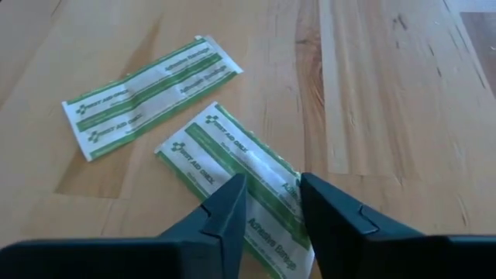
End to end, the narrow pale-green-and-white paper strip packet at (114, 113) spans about 2.6 inches.
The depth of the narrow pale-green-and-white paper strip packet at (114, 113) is 3.7 inches.
